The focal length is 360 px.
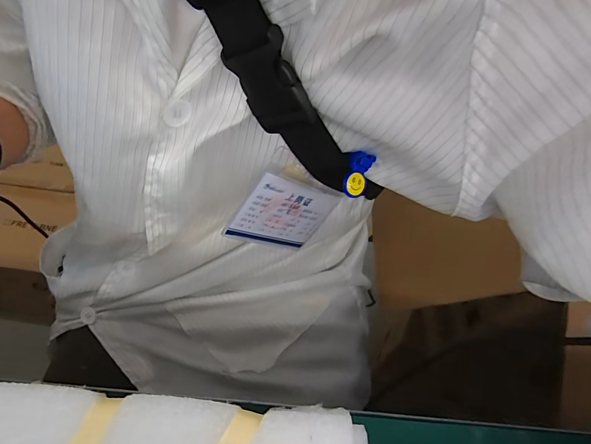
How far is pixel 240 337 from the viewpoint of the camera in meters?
0.381

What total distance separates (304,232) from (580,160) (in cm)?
19.5

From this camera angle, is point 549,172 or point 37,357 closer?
point 549,172

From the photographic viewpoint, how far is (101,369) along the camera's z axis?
37.0 centimetres

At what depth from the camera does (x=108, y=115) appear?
0.210 meters

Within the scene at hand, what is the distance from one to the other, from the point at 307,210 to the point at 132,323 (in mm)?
238

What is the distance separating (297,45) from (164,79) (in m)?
0.081

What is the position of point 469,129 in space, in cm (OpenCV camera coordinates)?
(8.7, -4.7, 20.3)

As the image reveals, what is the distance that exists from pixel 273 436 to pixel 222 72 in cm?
20.3

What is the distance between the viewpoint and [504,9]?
16.9 centimetres

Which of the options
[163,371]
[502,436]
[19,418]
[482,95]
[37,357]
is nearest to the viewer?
[19,418]

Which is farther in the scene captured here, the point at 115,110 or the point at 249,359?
the point at 249,359

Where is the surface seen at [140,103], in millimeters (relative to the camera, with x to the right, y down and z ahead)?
(-99, -74, 220)

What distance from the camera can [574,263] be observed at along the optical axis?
21.3cm

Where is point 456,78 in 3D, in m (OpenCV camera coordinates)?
(0.076, -0.069, 0.192)

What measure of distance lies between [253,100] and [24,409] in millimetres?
202

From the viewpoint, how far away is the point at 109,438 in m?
0.147

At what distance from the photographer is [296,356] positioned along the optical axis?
40.5 centimetres

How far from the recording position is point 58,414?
0.490 feet

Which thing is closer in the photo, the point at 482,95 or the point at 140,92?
the point at 482,95

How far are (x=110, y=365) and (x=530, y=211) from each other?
0.405 metres

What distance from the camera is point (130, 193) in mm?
258

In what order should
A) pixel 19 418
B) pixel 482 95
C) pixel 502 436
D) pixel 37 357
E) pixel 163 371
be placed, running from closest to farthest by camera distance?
1. pixel 19 418
2. pixel 482 95
3. pixel 502 436
4. pixel 163 371
5. pixel 37 357
